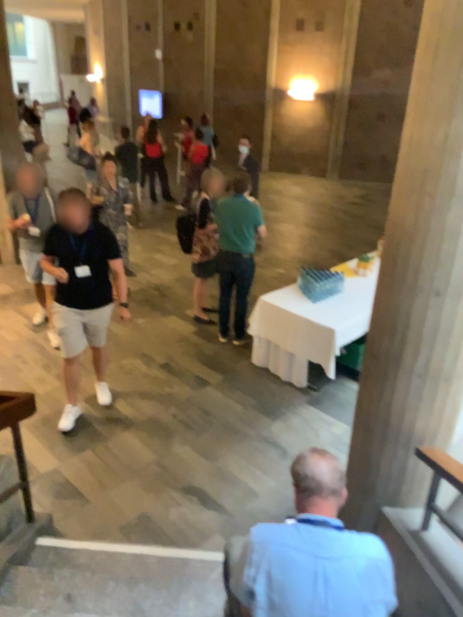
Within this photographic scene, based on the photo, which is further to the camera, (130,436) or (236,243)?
(236,243)

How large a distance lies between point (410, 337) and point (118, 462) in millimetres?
2291

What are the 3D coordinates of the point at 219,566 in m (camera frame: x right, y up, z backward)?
(-0.06, -1.39, -2.65)

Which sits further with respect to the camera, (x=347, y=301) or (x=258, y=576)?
(x=347, y=301)

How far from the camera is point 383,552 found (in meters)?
1.80

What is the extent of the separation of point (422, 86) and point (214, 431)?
288 centimetres

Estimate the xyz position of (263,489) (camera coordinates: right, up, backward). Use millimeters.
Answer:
(223, -1295, -3479)

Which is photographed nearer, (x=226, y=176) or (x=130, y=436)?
(x=130, y=436)

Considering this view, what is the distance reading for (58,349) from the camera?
4.11 meters

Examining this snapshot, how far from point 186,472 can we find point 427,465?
1.84 metres

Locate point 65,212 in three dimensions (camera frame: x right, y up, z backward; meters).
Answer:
(-1.25, 0.68, -3.80)

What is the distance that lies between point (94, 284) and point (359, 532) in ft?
8.29

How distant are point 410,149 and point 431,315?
752 mm

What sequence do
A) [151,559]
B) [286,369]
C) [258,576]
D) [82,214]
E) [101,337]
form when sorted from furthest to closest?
[286,369] > [101,337] > [82,214] > [151,559] > [258,576]

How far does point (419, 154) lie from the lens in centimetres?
207

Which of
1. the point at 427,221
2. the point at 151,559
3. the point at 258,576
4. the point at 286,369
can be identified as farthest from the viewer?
the point at 286,369

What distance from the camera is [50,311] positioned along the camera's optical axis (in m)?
3.94

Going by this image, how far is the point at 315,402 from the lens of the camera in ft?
14.5

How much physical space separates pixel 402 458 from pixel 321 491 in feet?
3.66

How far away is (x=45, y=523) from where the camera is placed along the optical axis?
300cm

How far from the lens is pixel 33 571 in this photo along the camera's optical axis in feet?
8.40

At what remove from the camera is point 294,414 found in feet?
13.9

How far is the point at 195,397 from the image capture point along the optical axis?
4.37 metres
